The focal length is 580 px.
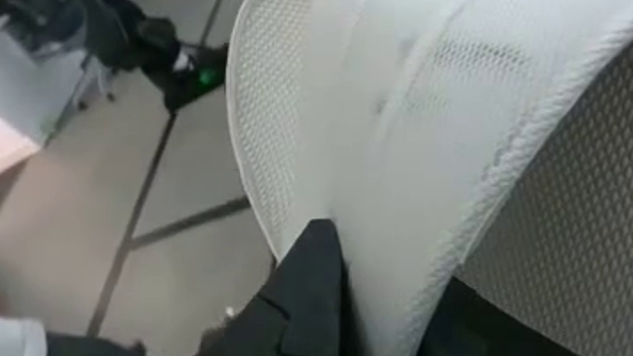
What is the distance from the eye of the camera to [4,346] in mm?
624

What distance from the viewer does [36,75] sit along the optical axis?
3651mm

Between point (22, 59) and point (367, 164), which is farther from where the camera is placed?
point (22, 59)

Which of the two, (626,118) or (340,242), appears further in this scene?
(626,118)

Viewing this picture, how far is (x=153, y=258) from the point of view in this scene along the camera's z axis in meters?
2.107

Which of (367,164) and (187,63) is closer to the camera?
(367,164)

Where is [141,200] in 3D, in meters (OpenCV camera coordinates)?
(-0.742, 0.091, 2.444)

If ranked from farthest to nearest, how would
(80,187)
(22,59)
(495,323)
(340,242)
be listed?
(22,59)
(80,187)
(340,242)
(495,323)

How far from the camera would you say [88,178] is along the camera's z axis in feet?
9.528

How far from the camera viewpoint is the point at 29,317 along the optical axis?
2.368 metres

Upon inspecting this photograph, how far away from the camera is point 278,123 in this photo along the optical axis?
0.143 m

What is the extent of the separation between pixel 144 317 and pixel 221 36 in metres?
1.758

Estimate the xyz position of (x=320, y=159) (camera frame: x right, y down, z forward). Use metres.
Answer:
(0.001, -0.004, 0.120)

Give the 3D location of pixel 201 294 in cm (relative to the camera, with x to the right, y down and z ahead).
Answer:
(-35.4, 35.6, 180.0)

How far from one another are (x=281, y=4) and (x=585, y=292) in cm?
9.8

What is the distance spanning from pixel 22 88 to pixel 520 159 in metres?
3.993

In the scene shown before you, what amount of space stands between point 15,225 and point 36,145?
64.5 cm

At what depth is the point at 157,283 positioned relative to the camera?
6.514 feet

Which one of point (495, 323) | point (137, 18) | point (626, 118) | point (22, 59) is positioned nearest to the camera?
point (495, 323)

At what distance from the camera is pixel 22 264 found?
273.1 centimetres

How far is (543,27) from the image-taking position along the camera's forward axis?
7.8 cm

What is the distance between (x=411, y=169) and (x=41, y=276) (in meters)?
2.774
